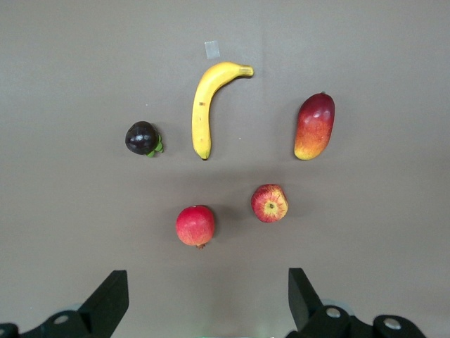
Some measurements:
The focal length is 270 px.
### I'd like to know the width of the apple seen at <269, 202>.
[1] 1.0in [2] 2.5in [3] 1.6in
[2]

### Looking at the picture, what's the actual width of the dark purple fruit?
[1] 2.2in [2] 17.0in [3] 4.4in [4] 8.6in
[1]

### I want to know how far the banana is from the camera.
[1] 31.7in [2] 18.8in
[2]

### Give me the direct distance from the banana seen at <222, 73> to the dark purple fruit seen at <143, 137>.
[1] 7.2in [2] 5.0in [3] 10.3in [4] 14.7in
[1]

